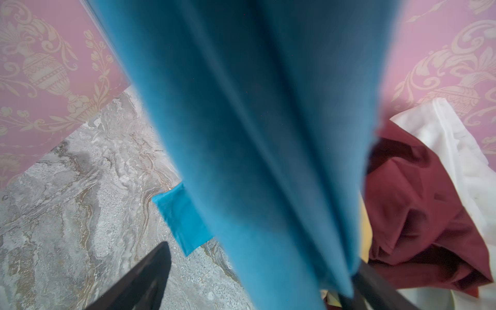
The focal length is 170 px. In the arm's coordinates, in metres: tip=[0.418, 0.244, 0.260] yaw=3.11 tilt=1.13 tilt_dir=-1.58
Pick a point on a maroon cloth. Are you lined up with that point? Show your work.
Maroon cloth: at (402, 177)
Going straight down, the gripper lands at: (253, 280)
Offset right in the picture ≈ 0.137 m
Offset up in the picture ≈ 0.059 m
Picture right, in the arm's axes = (cos(yaw), sin(yaw)) = (cos(3.11), sin(3.11)) = (-1.000, 0.032)
Picture up, in the arm's axes = (-sin(yaw), cos(yaw)) = (-0.032, -1.000)
Move = offset right · picture right + offset up · picture up = 0.137 · (-1.000, 0.032) + 0.059 · (-0.032, -1.000) = (-0.139, -0.055) m
Target = tip + move = (0.418, 0.244) + (-0.139, -0.055) = (0.279, 0.189) m
Distance to move = √((-0.139)² + (-0.055)²) = 0.149 m
Lined up (within 0.02 m)? 0.149 ≥ 0.02, so no
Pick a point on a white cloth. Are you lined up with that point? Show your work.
White cloth: at (431, 121)
Going straight down, the gripper lands at: (253, 280)
Offset right in the picture ≈ 0.246 m
Offset up in the picture ≈ 0.154 m
Picture right, in the arm's axes = (cos(yaw), sin(yaw)) = (cos(3.11), sin(3.11)) = (-1.000, 0.032)
Picture up, in the arm's axes = (-sin(yaw), cos(yaw)) = (-0.032, -1.000)
Move = offset right · picture right + offset up · picture up = 0.246 · (-1.000, 0.032) + 0.154 · (-0.032, -1.000) = (-0.251, -0.146) m
Target = tip + move = (0.418, 0.244) + (-0.251, -0.146) = (0.167, 0.098) m
Distance to move = √((-0.251)² + (-0.146)²) = 0.290 m
Lined up (within 0.02 m)? 0.290 ≥ 0.02, so no
